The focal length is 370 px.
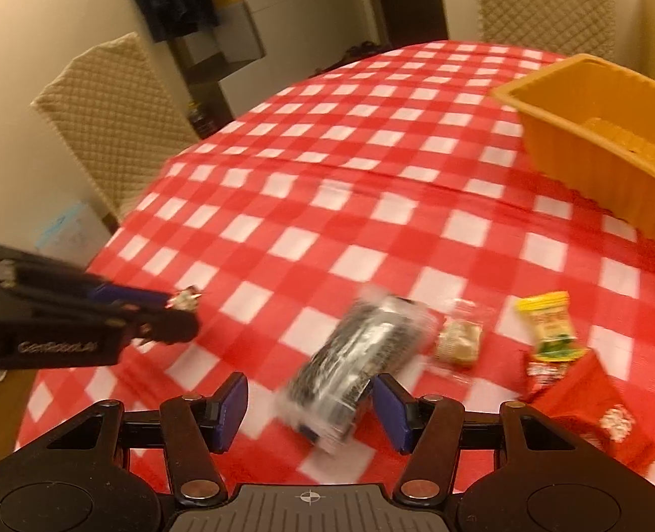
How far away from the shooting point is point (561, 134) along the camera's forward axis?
209mm

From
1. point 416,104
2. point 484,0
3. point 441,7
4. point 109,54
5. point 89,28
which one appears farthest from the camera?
point 441,7

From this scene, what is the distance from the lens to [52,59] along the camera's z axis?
1307 millimetres

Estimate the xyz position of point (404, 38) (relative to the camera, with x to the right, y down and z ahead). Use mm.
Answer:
(676, -1972, 2774)

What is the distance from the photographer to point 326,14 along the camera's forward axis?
2.30 metres

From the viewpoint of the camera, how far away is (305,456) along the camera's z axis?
0.17m

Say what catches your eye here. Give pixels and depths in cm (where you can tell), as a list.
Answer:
- yellow-green packet (549, 324): 17.0 cm
- dark clear-wrapped snack pack (355, 363)
- clear-wrapped beige sweet (458, 340)

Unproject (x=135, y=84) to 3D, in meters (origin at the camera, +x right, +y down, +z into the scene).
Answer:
(-0.636, -0.627, 1.042)

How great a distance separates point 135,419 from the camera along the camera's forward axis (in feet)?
0.26

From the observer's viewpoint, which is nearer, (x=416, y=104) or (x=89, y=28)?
(x=416, y=104)

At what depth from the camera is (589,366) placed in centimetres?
14.0

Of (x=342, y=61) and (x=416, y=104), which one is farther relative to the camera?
(x=342, y=61)

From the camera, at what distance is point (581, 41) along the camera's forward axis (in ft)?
2.45

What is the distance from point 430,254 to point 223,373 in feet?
0.48

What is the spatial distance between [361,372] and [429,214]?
139 millimetres

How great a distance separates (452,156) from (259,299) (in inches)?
7.89

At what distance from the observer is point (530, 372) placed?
0.15 meters

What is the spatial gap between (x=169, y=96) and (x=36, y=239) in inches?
45.20
